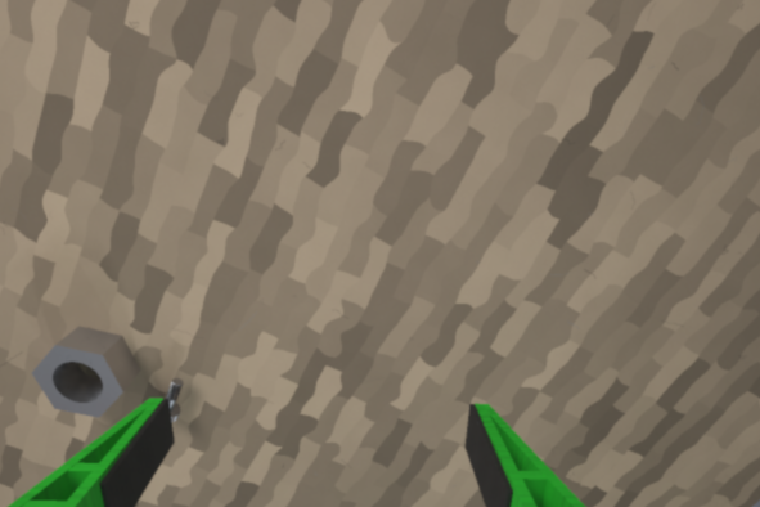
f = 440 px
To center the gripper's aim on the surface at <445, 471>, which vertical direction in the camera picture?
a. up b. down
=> b
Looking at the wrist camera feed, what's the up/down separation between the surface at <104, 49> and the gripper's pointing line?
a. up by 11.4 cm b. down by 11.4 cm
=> a
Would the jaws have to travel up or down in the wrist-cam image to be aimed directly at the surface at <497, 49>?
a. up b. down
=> a
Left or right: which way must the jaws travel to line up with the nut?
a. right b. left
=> b
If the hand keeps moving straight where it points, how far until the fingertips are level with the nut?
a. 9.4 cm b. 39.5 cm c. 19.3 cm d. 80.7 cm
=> a
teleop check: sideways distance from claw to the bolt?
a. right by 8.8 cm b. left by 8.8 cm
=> b
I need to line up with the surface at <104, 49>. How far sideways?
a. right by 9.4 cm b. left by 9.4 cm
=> b
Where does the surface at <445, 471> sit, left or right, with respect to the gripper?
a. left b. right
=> b
